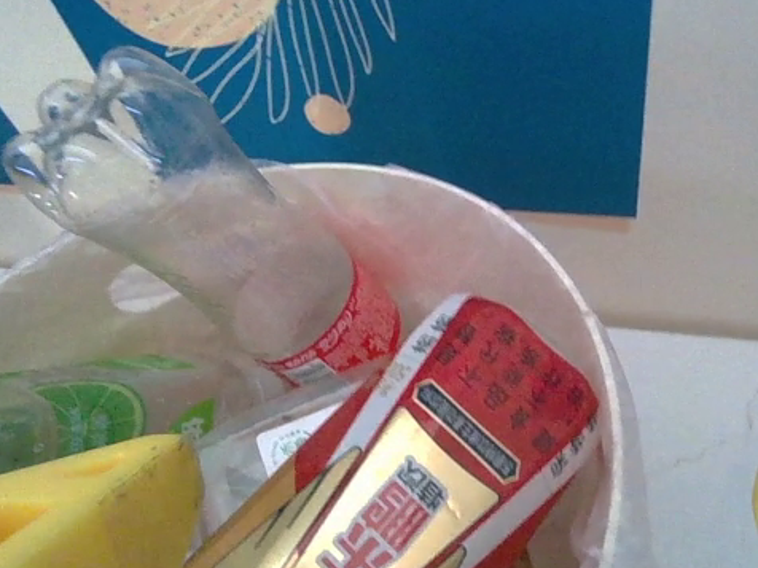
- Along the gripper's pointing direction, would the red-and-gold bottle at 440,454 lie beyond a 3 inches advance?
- no
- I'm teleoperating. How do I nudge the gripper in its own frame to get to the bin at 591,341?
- 1.4 inches right; 1.7 inches down; 3.7 inches forward
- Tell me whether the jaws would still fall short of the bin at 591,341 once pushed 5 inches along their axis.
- no
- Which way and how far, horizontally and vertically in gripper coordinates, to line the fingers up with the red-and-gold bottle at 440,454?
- 0.4 inches left; 1.8 inches down
